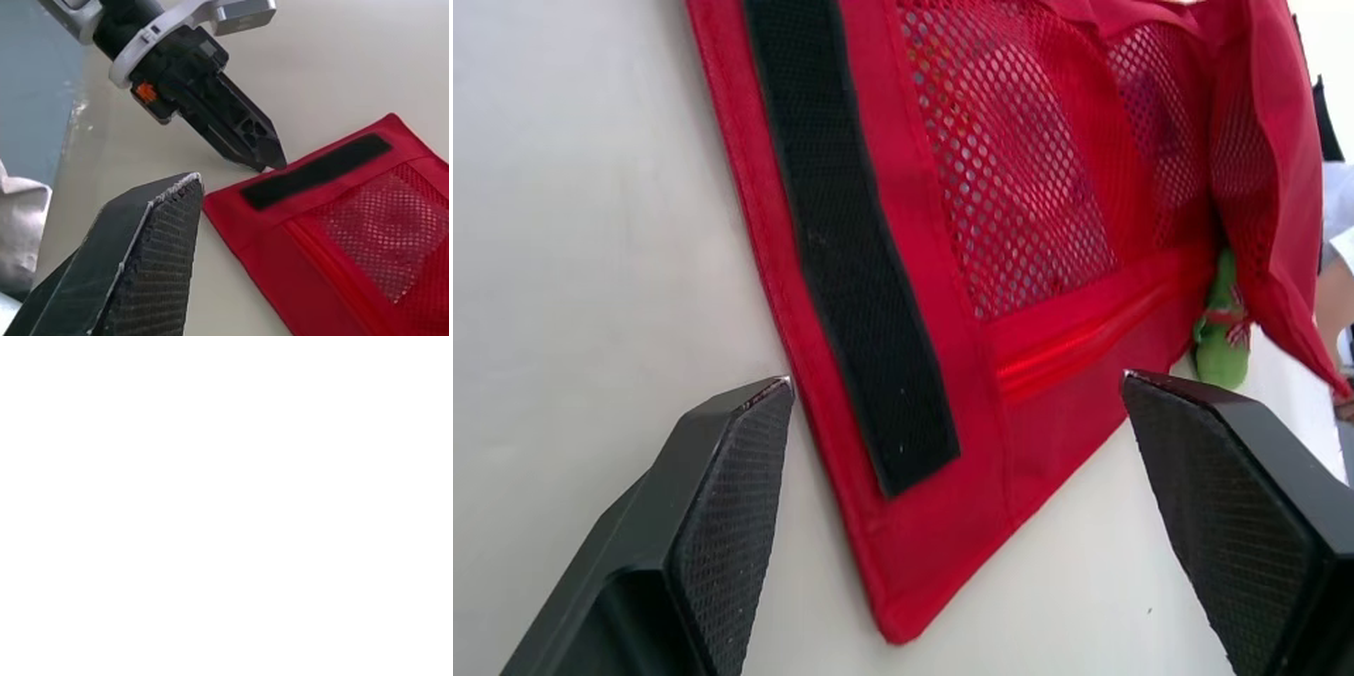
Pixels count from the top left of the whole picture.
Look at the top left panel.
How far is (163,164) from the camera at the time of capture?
0.379 meters

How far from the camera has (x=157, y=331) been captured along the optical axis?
76 millimetres

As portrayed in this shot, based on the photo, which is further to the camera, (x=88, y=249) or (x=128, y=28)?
(x=128, y=28)

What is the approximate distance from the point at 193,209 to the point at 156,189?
0.014m

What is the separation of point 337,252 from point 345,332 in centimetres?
5.5

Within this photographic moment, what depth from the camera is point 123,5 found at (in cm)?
34.1

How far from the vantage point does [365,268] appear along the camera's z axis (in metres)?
0.309

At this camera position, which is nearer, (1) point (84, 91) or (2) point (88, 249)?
(2) point (88, 249)

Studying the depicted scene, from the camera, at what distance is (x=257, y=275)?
1.027 ft

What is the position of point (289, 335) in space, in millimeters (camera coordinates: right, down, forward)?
(37, 95, 288)

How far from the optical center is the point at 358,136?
399 mm

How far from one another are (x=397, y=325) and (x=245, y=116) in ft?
0.534

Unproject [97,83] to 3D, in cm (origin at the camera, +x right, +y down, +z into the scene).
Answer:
(-10.6, -7.2, 44.5)

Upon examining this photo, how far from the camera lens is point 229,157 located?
1.210ft

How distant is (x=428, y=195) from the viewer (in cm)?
35.4

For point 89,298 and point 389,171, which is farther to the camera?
point 389,171
